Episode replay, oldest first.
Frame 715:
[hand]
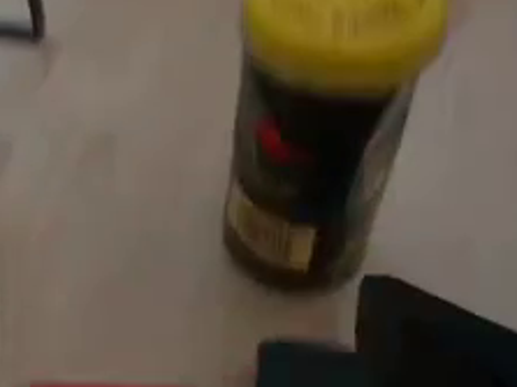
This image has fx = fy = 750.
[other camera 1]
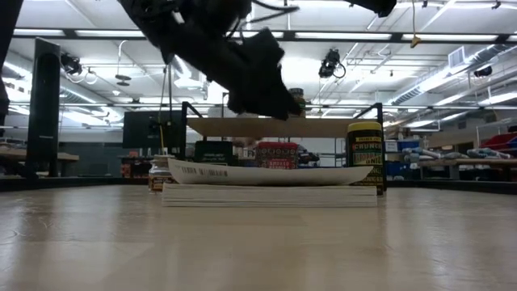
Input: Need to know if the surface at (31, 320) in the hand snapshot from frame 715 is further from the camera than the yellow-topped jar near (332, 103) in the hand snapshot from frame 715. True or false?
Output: True.
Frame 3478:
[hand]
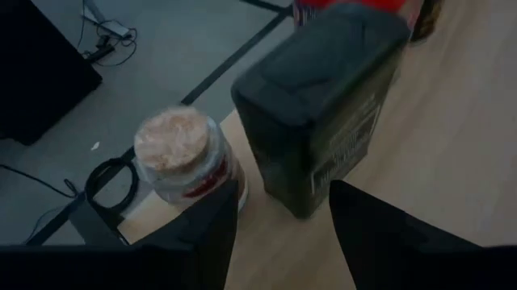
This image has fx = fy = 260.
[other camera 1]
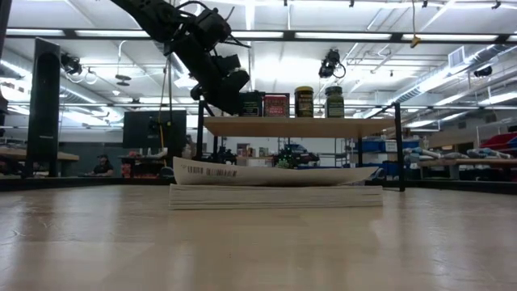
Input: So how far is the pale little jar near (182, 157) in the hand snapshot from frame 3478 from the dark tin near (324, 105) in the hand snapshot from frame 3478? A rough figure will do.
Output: Close to 2 inches.
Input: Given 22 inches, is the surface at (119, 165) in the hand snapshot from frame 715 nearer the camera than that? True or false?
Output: True.
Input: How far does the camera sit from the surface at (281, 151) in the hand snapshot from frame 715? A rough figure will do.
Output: Around 8 inches.
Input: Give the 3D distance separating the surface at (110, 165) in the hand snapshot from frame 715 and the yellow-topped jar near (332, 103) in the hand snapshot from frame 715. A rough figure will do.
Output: Somewhere around 5 inches.
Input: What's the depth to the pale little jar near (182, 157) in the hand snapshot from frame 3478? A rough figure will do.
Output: About 4 inches from the camera.
